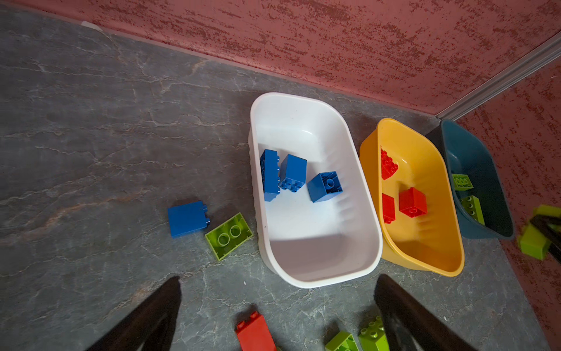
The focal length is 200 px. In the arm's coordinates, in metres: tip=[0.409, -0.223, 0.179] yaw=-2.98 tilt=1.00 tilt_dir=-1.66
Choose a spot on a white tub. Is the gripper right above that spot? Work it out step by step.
White tub: pixel (320, 240)
Where the gripper would land: (226, 287)
Gap right in the image ≈ 0.131 m
Gap up in the image ≈ 0.057 m
Image right, in the arm's axes = (cos(yaw), sin(yaw)) = (cos(-2.98), sin(-2.98)) = (-0.987, -0.161)
Image up, in the arm's axes = (-sin(yaw), cos(yaw)) = (0.161, -0.987)
Move = gap right * image right + gap up * image up = 0.131 * (-0.987, -0.161) + 0.057 * (0.161, -0.987) = (-0.120, -0.077) m
Goal = tip + move = (0.409, -0.223) + (-0.120, -0.077) = (0.289, -0.300) m
Length of the move = sqrt((-0.120)^2 + (-0.077)^2) = 0.143 m
Lined up (within 0.02 m)? 0.143 >= 0.02, so no
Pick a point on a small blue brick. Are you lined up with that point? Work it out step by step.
Small blue brick: pixel (293, 166)
Where the gripper would land: (226, 287)
Gap right in the image ≈ 0.075 m
Gap up in the image ≈ 0.146 m
Image right, in the arm's axes = (cos(yaw), sin(yaw)) = (cos(-2.98), sin(-2.98)) = (-0.987, -0.161)
Image up, in the arm's axes = (-sin(yaw), cos(yaw)) = (0.161, -0.987)
Move = gap right * image right + gap up * image up = 0.075 * (-0.987, -0.161) + 0.146 * (0.161, -0.987) = (-0.051, -0.156) m
Goal = tip + move = (0.409, -0.223) + (-0.051, -0.156) = (0.358, -0.379) m
Length of the move = sqrt((-0.051)^2 + (-0.156)^2) = 0.164 m
Lined up (within 0.02 m)? 0.164 >= 0.02, so no
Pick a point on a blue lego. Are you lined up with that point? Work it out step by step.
Blue lego: pixel (188, 218)
Where the gripper would land: (226, 287)
Gap right in the image ≈ -0.054 m
Gap up in the image ≈ 0.068 m
Image right, in the arm's axes = (cos(yaw), sin(yaw)) = (cos(-2.98), sin(-2.98)) = (-0.987, -0.161)
Image up, in the arm's axes = (-sin(yaw), cos(yaw)) = (0.161, -0.987)
Move = gap right * image right + gap up * image up = -0.054 * (-0.987, -0.161) + 0.068 * (0.161, -0.987) = (0.064, -0.058) m
Goal = tip + move = (0.409, -0.223) + (0.064, -0.058) = (0.473, -0.281) m
Length of the move = sqrt(0.064^2 + (-0.058)^2) = 0.086 m
Lined up (within 0.02 m)? 0.086 >= 0.02, so no
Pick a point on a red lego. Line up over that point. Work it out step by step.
Red lego: pixel (412, 198)
Where the gripper would land: (226, 287)
Gap right in the image ≈ 0.319 m
Gap up in the image ≈ 0.132 m
Image right, in the arm's axes = (cos(yaw), sin(yaw)) = (cos(-2.98), sin(-2.98)) = (-0.987, -0.161)
Image up, in the arm's axes = (-sin(yaw), cos(yaw)) = (0.161, -0.987)
Move = gap right * image right + gap up * image up = 0.319 * (-0.987, -0.161) + 0.132 * (0.161, -0.987) = (-0.294, -0.182) m
Goal = tip + move = (0.409, -0.223) + (-0.294, -0.182) = (0.115, -0.405) m
Length of the move = sqrt((-0.294)^2 + (-0.182)^2) = 0.346 m
Lined up to begin with (within 0.02 m)? 0.346 >= 0.02, so no
